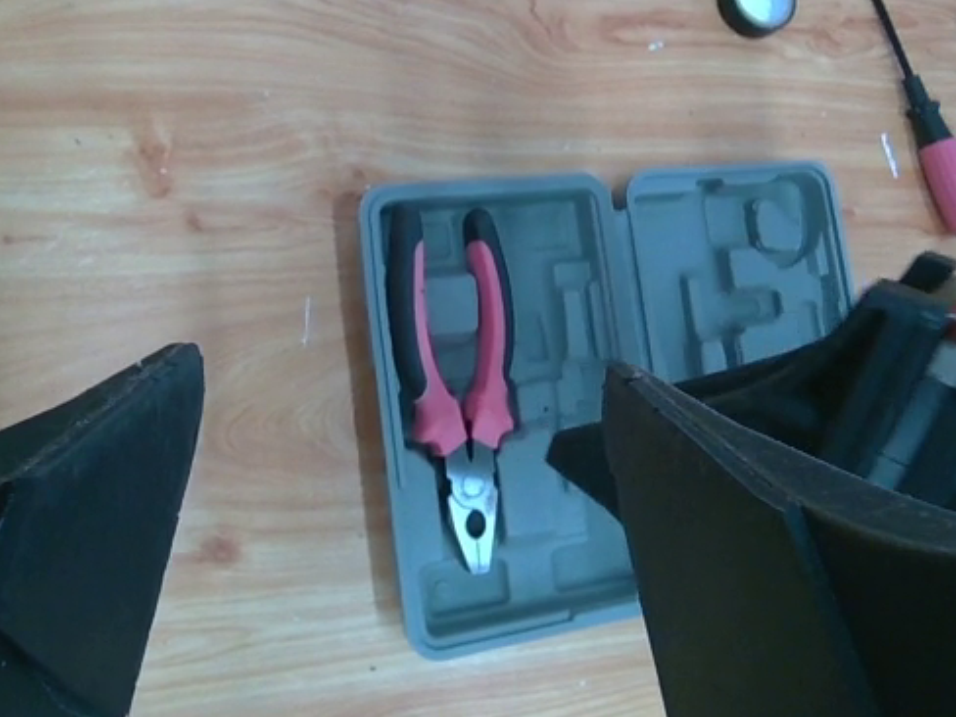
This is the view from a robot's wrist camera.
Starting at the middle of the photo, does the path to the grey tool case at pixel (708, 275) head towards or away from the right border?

towards

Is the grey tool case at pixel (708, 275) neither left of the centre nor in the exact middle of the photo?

yes

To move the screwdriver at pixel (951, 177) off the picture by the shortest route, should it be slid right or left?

right

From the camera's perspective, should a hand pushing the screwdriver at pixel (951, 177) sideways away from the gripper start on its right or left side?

left

